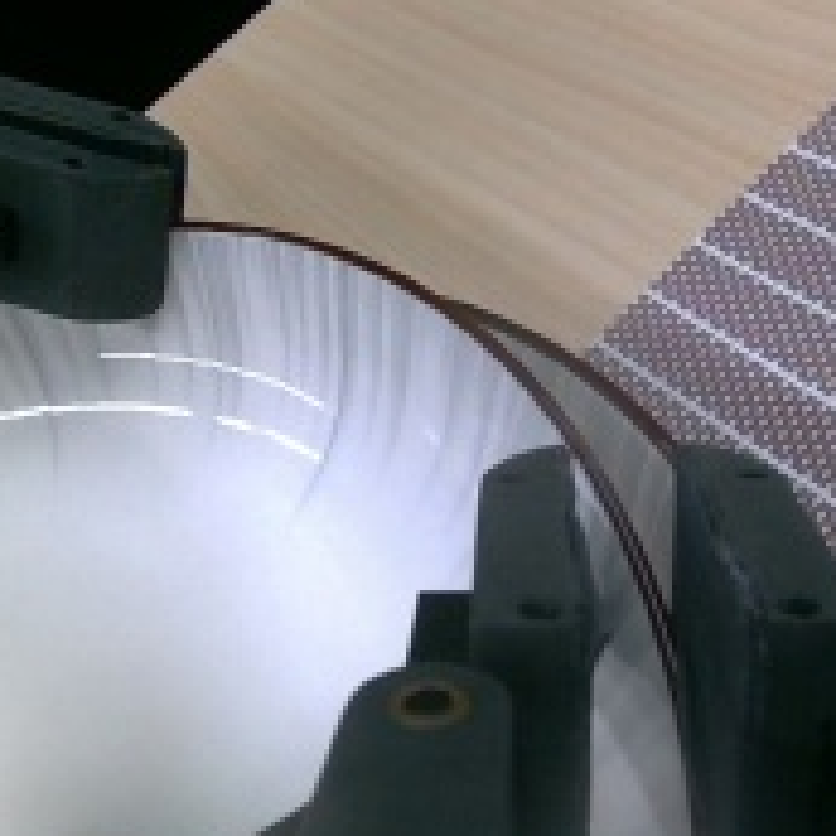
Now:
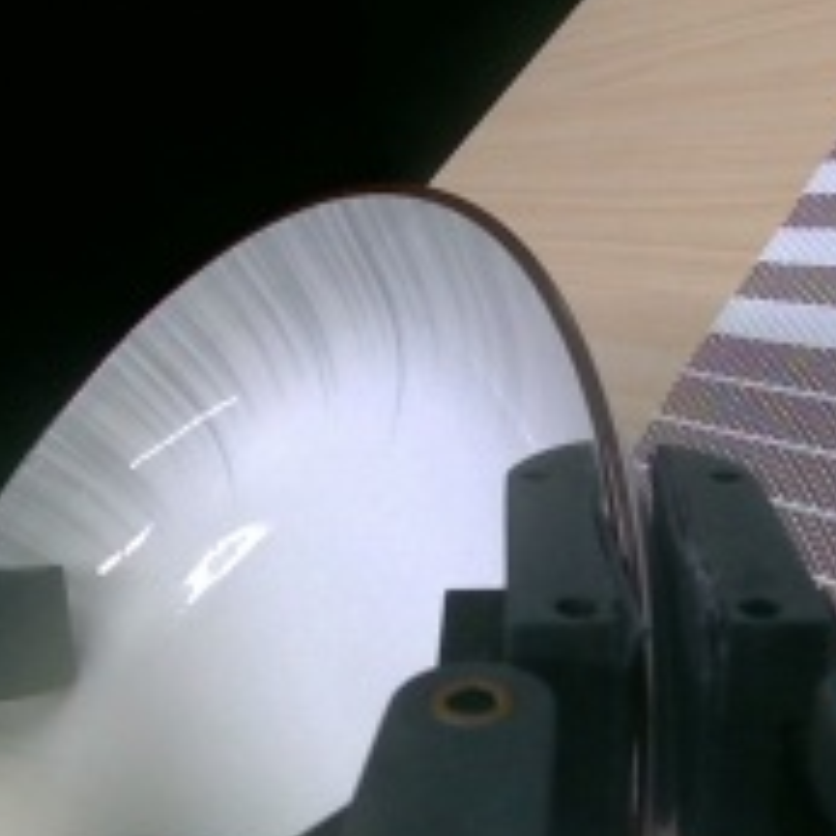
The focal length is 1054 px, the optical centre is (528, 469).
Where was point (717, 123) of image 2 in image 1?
out of view
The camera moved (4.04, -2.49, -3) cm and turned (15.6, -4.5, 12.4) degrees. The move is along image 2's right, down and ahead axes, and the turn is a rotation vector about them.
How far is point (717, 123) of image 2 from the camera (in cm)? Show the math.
Match in image 1: out of view, so can't triangulate
Estimated depth: about 29.6 cm
